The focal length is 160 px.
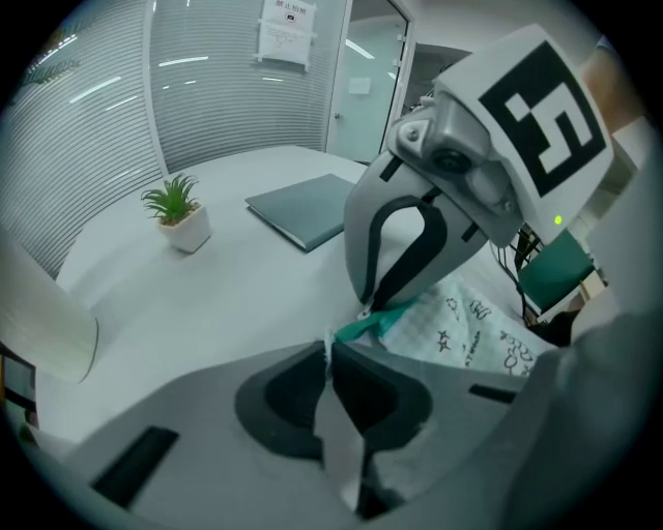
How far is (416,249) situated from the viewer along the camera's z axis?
0.362 feet

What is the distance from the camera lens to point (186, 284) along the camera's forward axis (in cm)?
12.9

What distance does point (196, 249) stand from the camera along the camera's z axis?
0.161 meters

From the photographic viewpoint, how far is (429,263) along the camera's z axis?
0.097 meters

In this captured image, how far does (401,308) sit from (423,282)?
0.094ft

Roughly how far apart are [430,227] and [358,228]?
50 millimetres

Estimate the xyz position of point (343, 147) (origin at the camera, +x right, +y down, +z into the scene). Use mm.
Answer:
(175, -1583, 1813)

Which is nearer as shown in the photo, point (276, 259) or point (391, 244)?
point (276, 259)

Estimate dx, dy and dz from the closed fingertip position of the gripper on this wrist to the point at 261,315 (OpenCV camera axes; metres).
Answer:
(-0.066, -0.011, 0.013)

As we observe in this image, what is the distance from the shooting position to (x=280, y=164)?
1.360 ft

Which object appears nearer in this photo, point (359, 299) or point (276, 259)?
point (359, 299)

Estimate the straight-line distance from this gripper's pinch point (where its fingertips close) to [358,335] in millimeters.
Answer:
27

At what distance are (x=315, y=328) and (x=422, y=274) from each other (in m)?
0.092

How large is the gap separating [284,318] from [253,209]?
0.191 m

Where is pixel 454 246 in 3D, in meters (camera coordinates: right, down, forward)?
(0.082, -0.012, 0.087)

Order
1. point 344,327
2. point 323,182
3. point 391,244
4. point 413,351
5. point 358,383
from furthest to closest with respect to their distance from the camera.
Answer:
point 323,182 > point 391,244 > point 344,327 > point 413,351 > point 358,383

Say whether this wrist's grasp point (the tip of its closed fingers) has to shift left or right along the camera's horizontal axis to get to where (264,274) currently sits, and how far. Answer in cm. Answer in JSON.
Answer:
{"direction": "left", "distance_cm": 7.4}

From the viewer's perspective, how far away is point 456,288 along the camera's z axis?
136 mm

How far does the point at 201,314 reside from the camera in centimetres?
11.3

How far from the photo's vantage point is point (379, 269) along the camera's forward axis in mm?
172

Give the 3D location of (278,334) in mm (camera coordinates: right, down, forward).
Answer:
(-41, 56, 114)

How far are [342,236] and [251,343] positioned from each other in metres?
0.159

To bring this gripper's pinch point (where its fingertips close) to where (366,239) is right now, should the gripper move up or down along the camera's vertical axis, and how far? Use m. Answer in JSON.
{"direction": "up", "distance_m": 0.070}

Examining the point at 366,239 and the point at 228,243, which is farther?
the point at 228,243

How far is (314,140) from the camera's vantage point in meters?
0.998

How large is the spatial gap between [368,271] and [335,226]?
10.0 centimetres

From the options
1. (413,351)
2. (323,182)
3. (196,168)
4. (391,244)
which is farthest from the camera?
(196,168)
